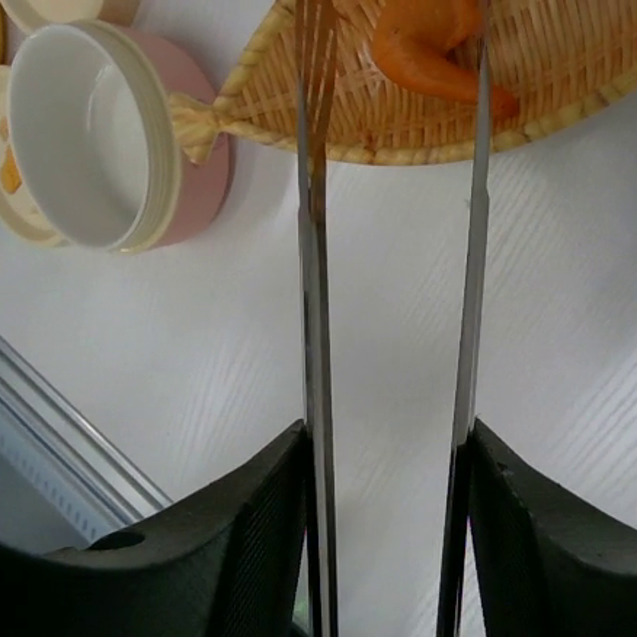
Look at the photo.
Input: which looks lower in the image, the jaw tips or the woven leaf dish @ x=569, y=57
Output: The jaw tips.
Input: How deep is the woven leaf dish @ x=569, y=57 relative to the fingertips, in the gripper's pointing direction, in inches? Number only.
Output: 5.6
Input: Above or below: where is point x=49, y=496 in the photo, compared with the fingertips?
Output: Below.
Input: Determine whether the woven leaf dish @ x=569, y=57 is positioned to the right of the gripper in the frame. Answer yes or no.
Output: Yes.
